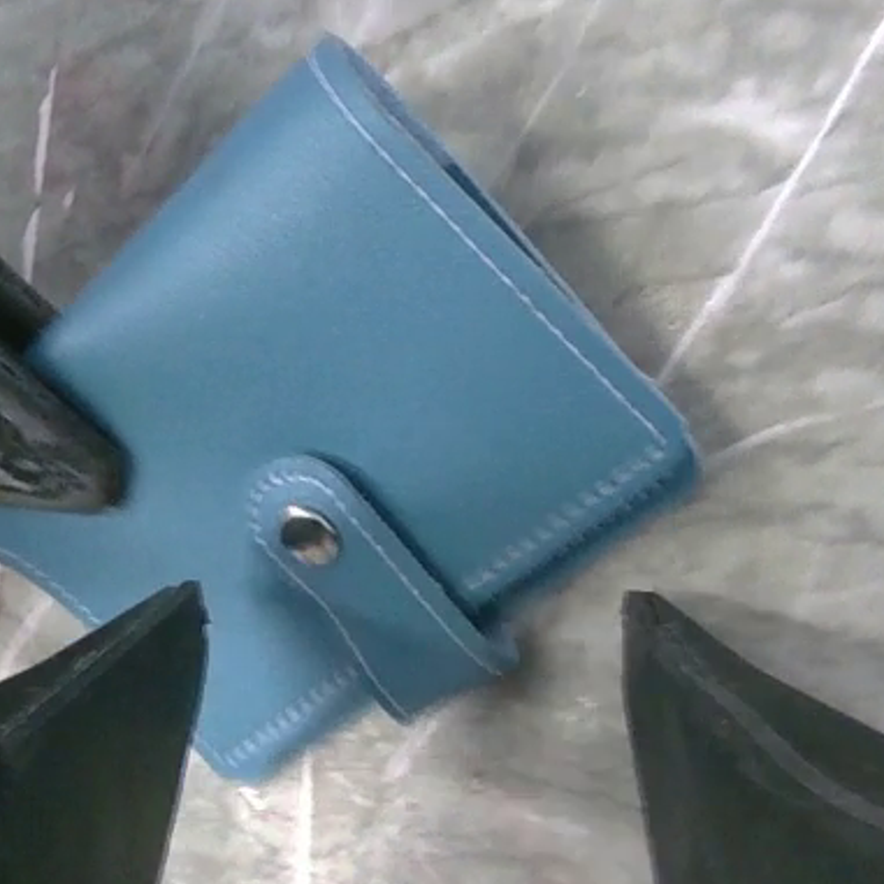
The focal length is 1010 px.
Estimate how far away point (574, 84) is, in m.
0.156
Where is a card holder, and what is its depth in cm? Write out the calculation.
Location: (388, 421)
Edges: (114, 262), (514, 656)
Apparent span = sqrt((514 - 114)^2 + (656 - 262)^2) = 561 px
Actual span: about 8.3 cm
Depth = focal length * actual span / apparent span = 1010 * 8.3 / 561 = 14.9 cm
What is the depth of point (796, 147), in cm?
14.4
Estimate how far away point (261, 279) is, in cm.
13.6
